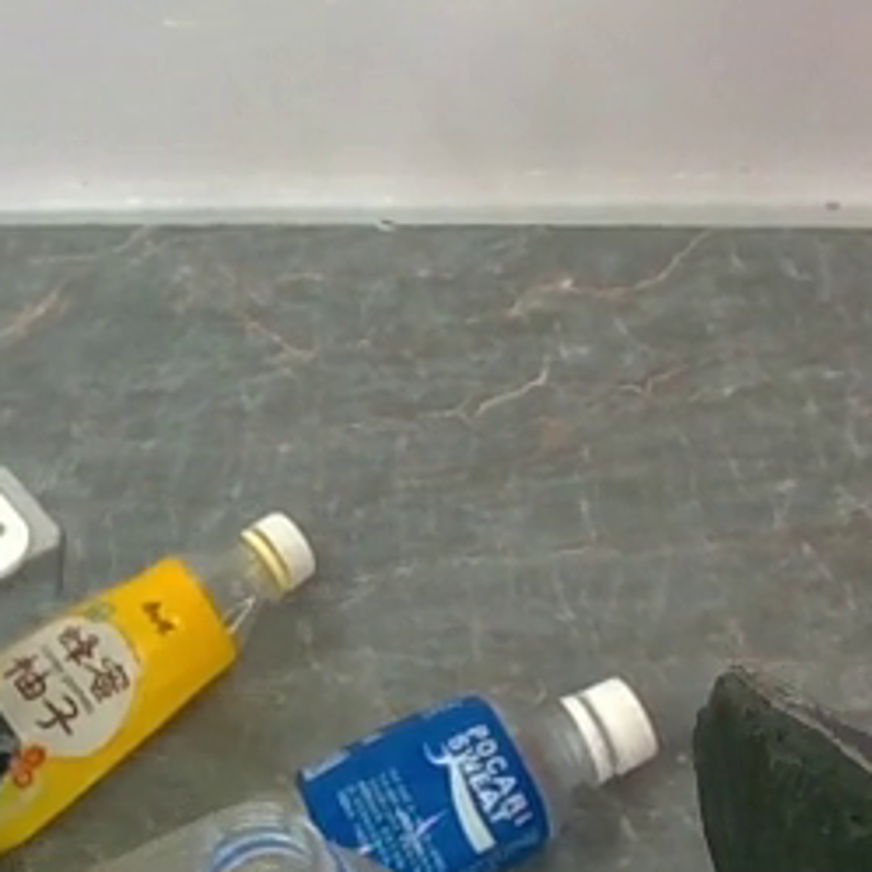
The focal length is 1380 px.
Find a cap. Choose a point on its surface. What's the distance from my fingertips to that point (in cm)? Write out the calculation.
Where the fingertips would meet: pixel (300, 699), depth ≈ 14.9 cm
Cap: pixel (611, 716), depth ≈ 45.3 cm
Ahead = object depth − fingertip depth = 45.3 − 14.9 = 30.4 cm
Right of the fingertips ≈ 9.8 cm
Down from the fingertips ≈ 4.1 cm
Straight-line distance = √(ahead² + right² + down²) = √(30.4² + 9.8² + 4.1²) = 32.2 cm
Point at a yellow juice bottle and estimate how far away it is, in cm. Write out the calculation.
Location: (96, 681)
Opposite edges: (73, 611), (163, 719)
Apparent span = √((163 − 73)² + (719 − 611)²) = 141 px
True span ≈ 5.3 cm
Distance from the camera = focal length × true span / apparent span = 1380 × 5.3 / 141 = 51.9 cm
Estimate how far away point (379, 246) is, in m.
0.707
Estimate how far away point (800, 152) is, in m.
0.650
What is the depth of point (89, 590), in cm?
60.3
